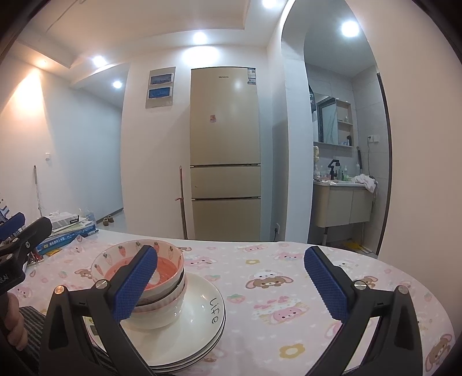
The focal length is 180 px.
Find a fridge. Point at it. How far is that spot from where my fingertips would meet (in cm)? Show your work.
Where the fingertips would meet: at (231, 244), depth ≈ 12.9 cm
Fridge: at (225, 127), depth ≈ 120.3 cm
Forward = object depth - fingertip depth = 120.3 - 12.9 = 107.4 cm
Right of the fingertips ≈ -3.5 cm
Down from the fingertips ≈ -51.8 cm
Total distance = sqrt(forward^2 + right^2 + down^2) = sqrt(107.4^2 + (-3.5)^2 + (-51.8)^2) = 119.3 cm
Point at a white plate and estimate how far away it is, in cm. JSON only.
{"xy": [193, 338], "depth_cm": 17.0}
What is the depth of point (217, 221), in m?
1.30
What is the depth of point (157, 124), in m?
1.61
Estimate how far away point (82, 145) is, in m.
2.02
